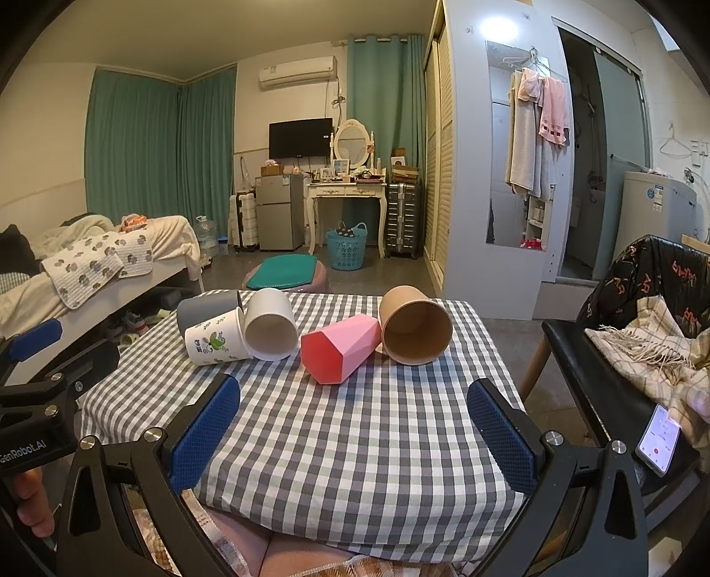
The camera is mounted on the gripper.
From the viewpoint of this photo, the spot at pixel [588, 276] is 1.424 m away.
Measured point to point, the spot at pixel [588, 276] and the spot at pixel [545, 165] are 0.953 m apart.
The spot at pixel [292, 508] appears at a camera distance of 0.164 m.
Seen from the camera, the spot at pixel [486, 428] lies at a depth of 0.085 m.
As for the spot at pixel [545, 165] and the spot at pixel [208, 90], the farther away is the spot at pixel [208, 90].
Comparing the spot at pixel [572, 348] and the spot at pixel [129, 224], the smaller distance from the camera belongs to the spot at pixel [572, 348].
